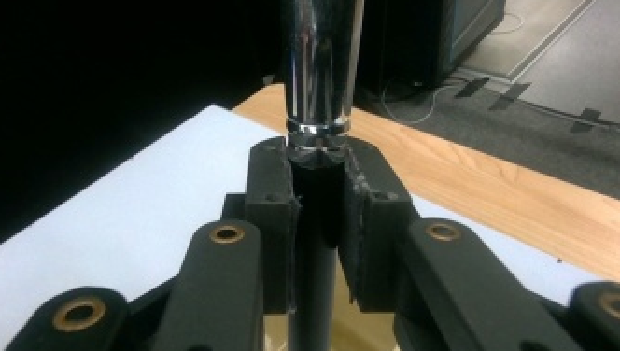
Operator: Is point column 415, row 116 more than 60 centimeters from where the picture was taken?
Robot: yes
